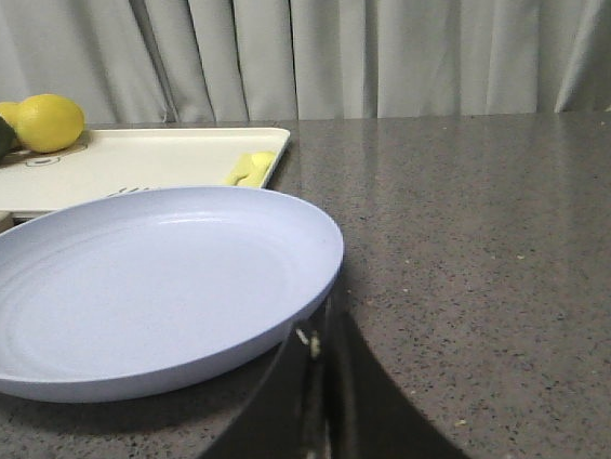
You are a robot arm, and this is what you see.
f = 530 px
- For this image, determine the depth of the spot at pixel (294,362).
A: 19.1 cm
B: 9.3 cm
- B
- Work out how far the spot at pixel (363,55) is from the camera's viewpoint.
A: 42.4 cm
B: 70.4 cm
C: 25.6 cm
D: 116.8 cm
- B
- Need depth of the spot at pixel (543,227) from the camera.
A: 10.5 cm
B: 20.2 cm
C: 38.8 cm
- C
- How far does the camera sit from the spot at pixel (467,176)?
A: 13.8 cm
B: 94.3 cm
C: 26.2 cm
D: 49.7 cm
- D
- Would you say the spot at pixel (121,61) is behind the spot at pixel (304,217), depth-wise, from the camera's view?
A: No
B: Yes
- B
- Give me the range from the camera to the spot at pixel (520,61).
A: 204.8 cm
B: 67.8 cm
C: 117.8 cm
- B
